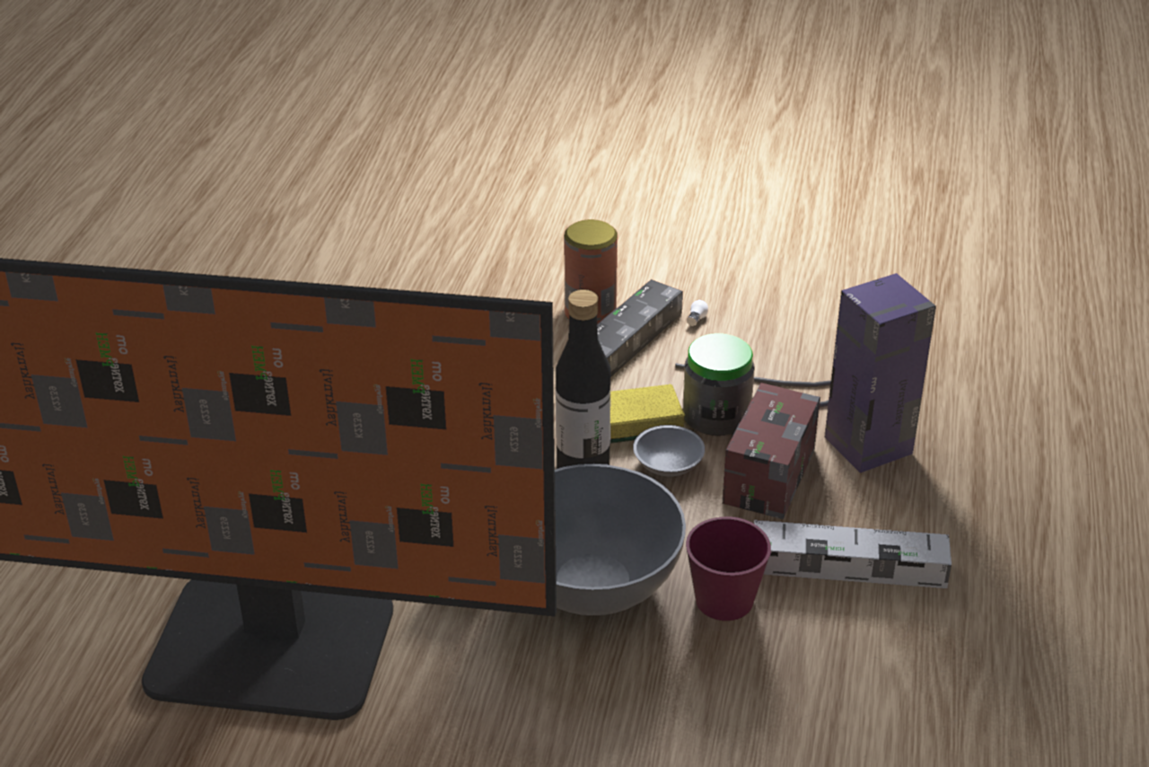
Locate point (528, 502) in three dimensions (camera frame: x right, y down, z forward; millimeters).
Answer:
(-41, 106, 1476)

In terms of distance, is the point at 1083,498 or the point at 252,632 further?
the point at 1083,498

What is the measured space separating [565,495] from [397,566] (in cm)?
26.2

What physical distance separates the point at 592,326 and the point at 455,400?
344 mm

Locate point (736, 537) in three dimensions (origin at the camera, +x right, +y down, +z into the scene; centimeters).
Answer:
(16.5, 15.7, 169.1)

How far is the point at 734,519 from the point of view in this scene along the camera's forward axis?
1682mm

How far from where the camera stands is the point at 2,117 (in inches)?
99.05

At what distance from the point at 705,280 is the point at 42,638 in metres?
0.946

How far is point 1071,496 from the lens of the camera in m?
1.824

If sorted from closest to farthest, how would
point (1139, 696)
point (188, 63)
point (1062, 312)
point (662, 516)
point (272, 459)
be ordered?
point (272, 459) < point (1139, 696) < point (662, 516) < point (1062, 312) < point (188, 63)

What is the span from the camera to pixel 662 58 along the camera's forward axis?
2665mm

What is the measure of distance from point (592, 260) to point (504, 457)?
61.0 centimetres

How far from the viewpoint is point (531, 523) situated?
1.490 metres

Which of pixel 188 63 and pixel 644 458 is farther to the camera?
pixel 188 63

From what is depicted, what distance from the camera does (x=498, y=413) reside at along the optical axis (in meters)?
1.419

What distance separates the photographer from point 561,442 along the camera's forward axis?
1.817 m

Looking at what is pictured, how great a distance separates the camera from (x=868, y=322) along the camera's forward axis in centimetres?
174.9

